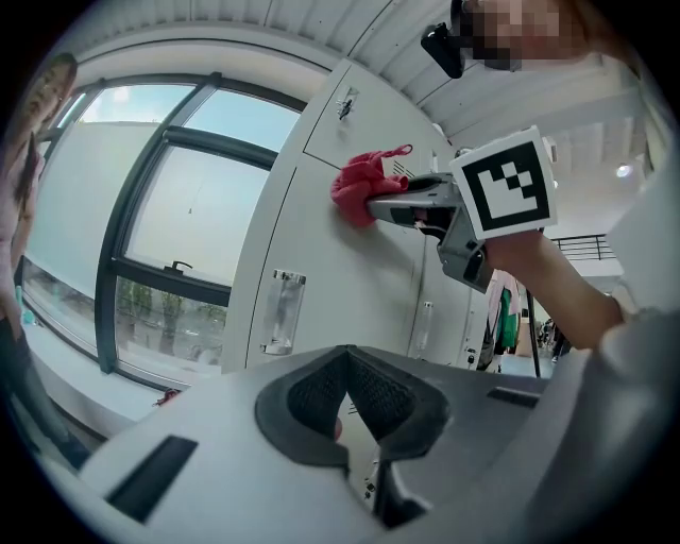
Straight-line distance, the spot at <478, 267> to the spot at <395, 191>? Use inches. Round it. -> 5 in
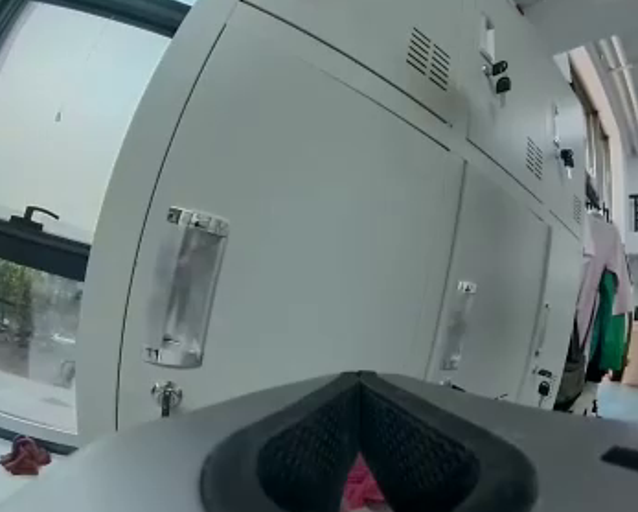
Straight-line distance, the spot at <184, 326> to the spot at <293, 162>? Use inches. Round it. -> 6 in
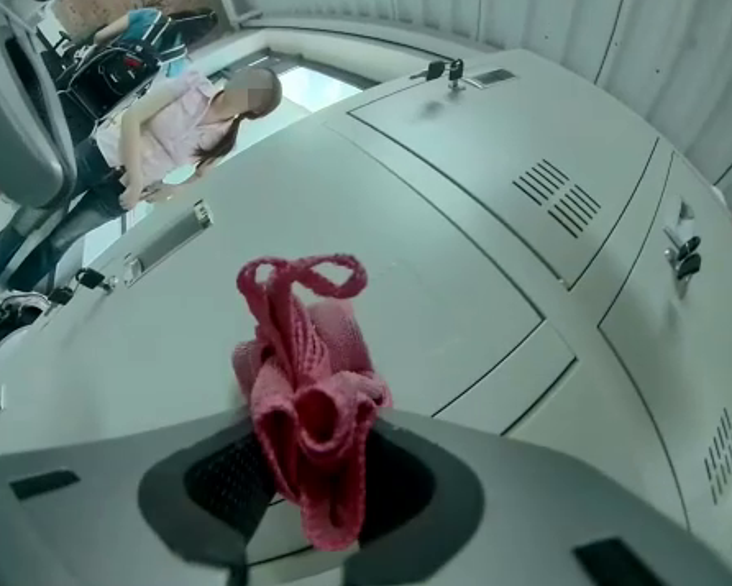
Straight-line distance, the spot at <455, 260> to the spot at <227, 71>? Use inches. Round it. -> 146 in
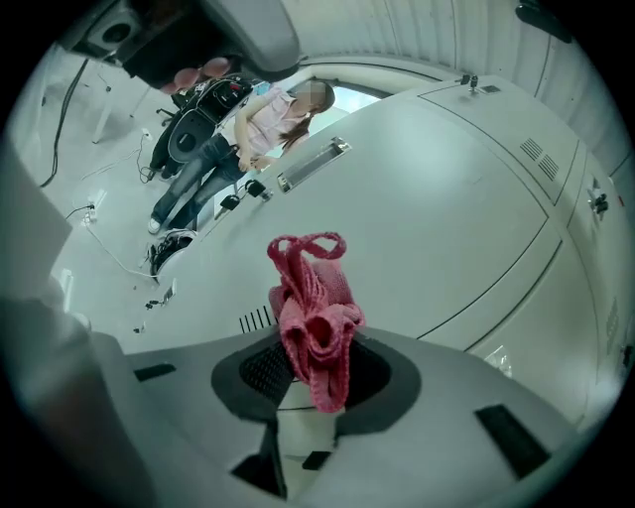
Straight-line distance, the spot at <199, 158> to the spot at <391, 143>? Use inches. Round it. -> 42 in
